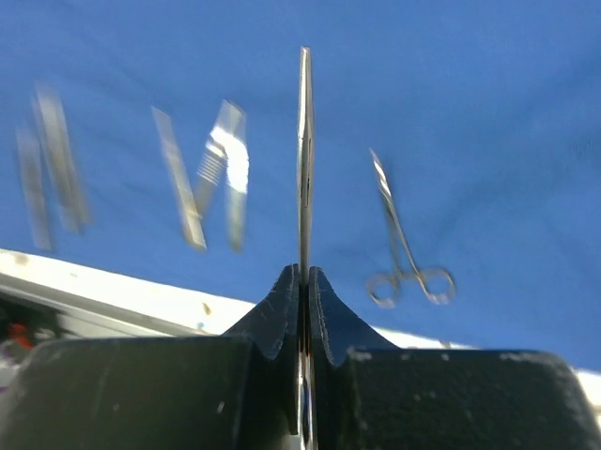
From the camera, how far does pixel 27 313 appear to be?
46.9 cm

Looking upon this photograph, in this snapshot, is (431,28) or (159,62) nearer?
(431,28)

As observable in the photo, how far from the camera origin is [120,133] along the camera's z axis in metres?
0.31

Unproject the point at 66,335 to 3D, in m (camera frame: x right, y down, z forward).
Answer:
(-0.308, 0.133, 0.465)

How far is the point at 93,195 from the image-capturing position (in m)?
0.35

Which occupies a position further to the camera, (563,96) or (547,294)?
(547,294)

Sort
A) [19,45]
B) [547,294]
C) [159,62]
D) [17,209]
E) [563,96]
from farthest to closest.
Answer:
[17,209] > [19,45] > [159,62] > [547,294] > [563,96]

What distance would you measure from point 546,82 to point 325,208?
16.0 centimetres

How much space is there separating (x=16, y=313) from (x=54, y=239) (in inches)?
6.74

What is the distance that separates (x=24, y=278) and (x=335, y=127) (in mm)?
434

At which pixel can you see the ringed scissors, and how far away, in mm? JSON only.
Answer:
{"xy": [405, 258], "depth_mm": 278}

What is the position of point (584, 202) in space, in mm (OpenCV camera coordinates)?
(173, -18, 228)

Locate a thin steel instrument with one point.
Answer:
[303, 142]

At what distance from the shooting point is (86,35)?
0.29m

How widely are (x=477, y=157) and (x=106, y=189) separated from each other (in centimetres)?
31.7

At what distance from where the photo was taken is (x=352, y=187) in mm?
270

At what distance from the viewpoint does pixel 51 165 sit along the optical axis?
352 mm

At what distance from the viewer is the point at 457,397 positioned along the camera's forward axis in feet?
0.10

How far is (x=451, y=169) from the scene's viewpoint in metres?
0.24
